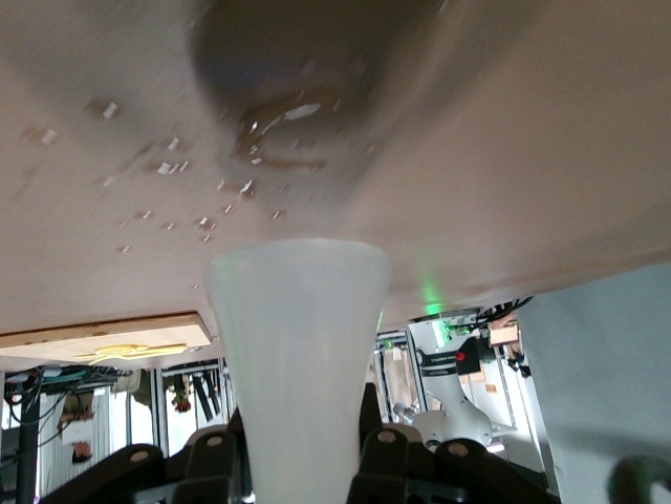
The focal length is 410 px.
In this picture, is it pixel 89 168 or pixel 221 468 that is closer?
pixel 221 468

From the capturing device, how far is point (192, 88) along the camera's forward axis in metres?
0.123

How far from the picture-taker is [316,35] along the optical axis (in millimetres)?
110

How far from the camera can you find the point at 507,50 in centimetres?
12.8

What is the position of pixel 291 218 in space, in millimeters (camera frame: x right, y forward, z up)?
(-28, 246, 21)

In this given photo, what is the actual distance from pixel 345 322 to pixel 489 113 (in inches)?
4.13

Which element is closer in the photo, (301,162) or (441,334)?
(301,162)

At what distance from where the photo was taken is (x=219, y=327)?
0.137m

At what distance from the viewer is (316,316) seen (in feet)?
0.388

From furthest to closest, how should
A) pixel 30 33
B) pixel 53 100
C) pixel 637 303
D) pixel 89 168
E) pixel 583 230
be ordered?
pixel 637 303
pixel 583 230
pixel 89 168
pixel 53 100
pixel 30 33

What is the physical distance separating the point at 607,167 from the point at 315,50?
21.3cm

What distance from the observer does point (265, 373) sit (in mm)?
120

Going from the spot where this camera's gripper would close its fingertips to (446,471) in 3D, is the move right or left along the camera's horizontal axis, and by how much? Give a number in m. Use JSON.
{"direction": "right", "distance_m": 0.039}

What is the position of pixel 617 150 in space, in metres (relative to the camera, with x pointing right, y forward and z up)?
(0.153, 0.220, 0.056)

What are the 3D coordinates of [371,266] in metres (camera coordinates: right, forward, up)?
(0.011, 0.128, -0.004)

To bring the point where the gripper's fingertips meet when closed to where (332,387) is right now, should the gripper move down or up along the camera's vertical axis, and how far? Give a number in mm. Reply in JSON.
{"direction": "up", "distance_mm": 20}

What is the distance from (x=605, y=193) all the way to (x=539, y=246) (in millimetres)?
163

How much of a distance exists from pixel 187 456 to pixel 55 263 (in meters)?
0.201

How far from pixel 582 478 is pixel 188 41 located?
2.285 meters

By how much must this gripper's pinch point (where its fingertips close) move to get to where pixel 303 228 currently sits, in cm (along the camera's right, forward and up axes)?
(-1.2, 10.3, 7.6)

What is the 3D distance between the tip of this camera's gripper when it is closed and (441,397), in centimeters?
117.1

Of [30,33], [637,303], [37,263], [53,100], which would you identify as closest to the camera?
[30,33]

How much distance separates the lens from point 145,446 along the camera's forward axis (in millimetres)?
112

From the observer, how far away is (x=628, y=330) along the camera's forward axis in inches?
58.95

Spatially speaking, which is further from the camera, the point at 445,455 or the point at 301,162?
the point at 301,162

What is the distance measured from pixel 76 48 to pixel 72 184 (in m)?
0.080

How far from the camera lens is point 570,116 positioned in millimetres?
175
